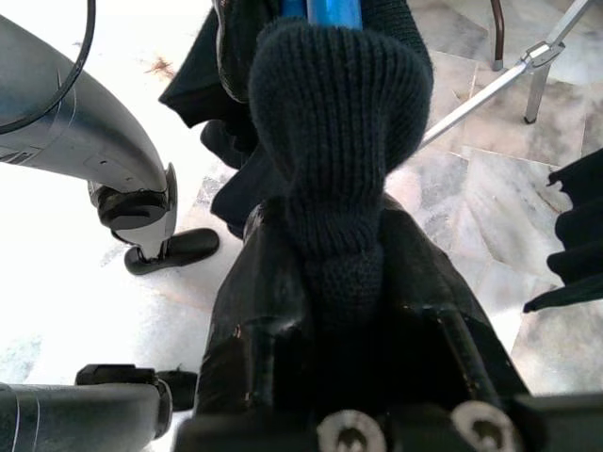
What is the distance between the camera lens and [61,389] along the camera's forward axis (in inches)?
11.97

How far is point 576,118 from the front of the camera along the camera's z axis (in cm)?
106.1

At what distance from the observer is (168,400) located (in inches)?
17.39

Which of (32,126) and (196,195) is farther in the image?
(196,195)

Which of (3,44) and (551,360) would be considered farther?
(551,360)

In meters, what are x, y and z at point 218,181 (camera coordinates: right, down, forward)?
(-0.191, -0.090, 0.863)

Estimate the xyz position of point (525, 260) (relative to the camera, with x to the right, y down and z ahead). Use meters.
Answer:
(0.528, 0.094, 0.896)

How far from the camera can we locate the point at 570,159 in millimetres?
1010

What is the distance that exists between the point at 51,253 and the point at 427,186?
847 millimetres

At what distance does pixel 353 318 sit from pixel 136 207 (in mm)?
417

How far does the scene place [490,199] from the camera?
3.086 ft

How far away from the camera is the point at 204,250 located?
77.2cm

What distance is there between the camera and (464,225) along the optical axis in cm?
90.7

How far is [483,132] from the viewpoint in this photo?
100.7 cm

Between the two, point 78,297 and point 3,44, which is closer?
point 3,44

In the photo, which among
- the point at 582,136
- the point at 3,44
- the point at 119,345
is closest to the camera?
the point at 3,44

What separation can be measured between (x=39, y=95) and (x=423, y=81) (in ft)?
0.95

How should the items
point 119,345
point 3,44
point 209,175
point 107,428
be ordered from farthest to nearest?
point 209,175, point 119,345, point 107,428, point 3,44

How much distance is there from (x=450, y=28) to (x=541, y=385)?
979 millimetres

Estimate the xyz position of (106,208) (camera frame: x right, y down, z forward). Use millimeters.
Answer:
(-218, -14, 421)

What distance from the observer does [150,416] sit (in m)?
0.39
